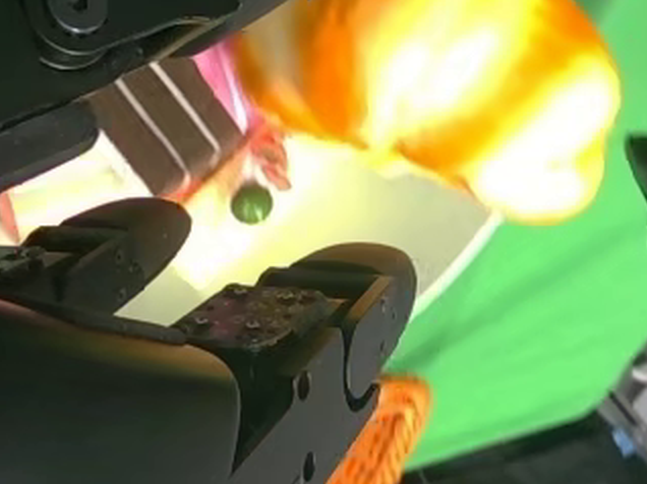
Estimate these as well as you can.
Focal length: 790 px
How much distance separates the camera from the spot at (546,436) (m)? 1.089 meters or so.
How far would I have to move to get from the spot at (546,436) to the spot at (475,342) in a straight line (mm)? About 628 millimeters apart.
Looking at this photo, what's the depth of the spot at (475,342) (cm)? I'd say 52.4 centimeters.
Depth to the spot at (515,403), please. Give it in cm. 62.6 centimeters or so.
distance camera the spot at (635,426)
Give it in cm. Close to 113.6 centimeters.
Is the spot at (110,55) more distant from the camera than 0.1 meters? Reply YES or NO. NO.
